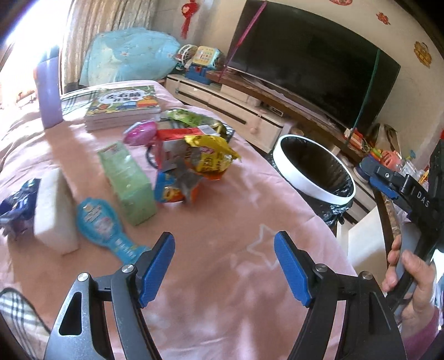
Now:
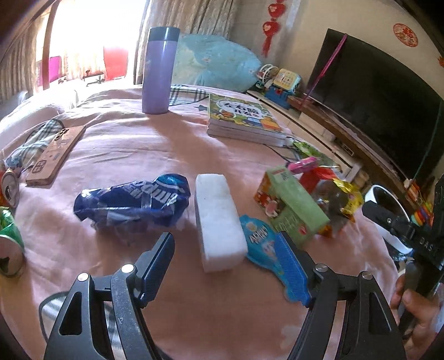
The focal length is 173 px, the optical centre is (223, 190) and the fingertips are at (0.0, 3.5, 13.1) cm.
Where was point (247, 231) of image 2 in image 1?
[84, 212]
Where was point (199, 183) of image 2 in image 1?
[44, 179]
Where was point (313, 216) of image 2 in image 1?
[129, 183]
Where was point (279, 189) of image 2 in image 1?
[106, 165]
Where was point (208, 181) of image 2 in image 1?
[46, 177]
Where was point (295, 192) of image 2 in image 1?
[121, 163]
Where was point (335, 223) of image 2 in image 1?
[192, 184]
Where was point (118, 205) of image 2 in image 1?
[4, 211]
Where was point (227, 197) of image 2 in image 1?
[53, 185]
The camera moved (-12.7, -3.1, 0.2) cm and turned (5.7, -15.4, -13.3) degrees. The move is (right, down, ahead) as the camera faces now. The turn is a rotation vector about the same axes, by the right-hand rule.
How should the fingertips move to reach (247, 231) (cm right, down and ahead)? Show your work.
Match in image 1: (84, 212)
Lens distortion: too large to triangulate
Estimated depth ≈ 16.7 cm
Right of the camera ≈ 2.4 cm
Down from the camera ≈ 4.1 cm
From the fingertips = (right, down, depth) - fingertips = (2.4, 4.1, 16.7) - (0.0, 3.5, 13.1) = (2.4, 0.6, 3.6) cm
Between the fingers? no
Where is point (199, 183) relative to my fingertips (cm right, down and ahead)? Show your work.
Match in image 1: (44, 179)
Lens distortion: too large to triangulate
Estimated depth ≈ 14.7 cm
Right of the camera = (x - centre x) × depth / focal length = (199 - 223) × 14.7 / 173 = -2.0 cm
Down from the camera = (y - centre y) × depth / focal length = (183 - 190) × 14.7 / 173 = -0.6 cm
From the fingertips = (right, down, depth) - fingertips = (-2.0, -0.6, 14.7) - (0.0, 3.5, 13.1) = (-2.0, -4.1, 1.6) cm
Between the fingers? no
